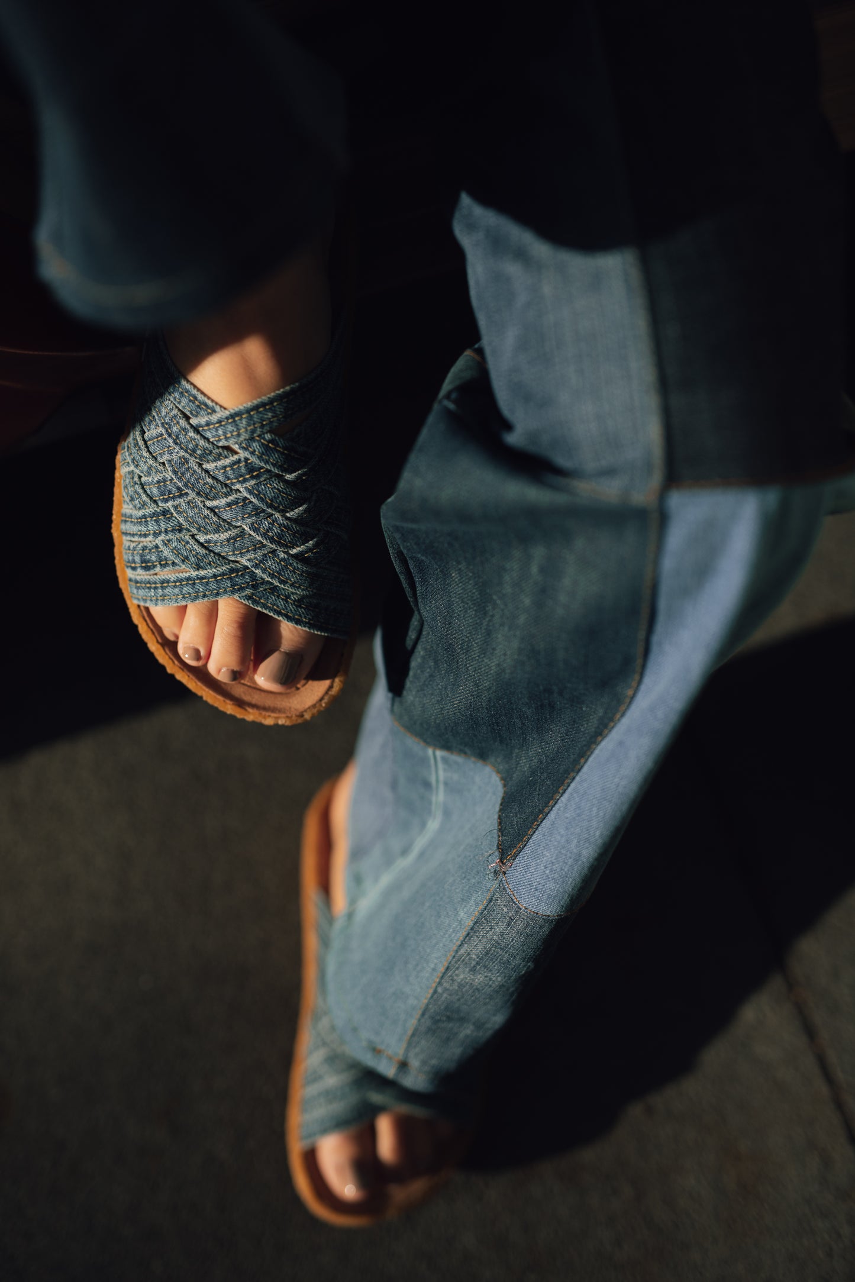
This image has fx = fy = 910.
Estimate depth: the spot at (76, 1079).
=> 20.4 inches
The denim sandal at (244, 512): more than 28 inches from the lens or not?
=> No
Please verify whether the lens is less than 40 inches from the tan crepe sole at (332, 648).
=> Yes
